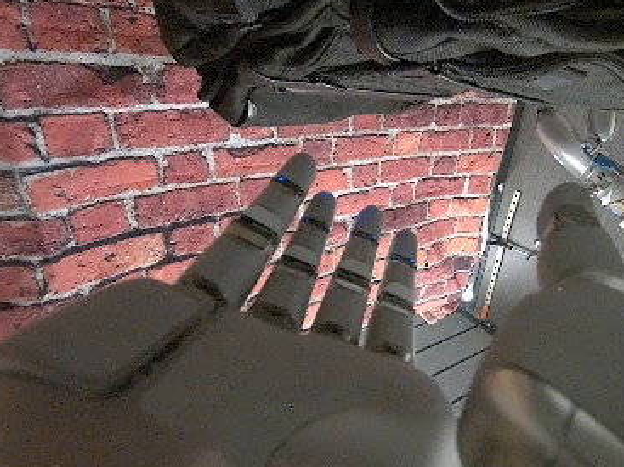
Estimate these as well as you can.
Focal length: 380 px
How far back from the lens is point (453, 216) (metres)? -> Maybe 1.205m.
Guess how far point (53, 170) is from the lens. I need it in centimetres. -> Close to 66.2cm.
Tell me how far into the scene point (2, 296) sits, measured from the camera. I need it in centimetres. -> About 70.6cm from the camera.
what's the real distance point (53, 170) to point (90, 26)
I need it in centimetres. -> It's about 20.7cm.
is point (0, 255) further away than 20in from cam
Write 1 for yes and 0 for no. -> 1
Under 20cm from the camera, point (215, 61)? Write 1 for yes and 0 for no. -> 0
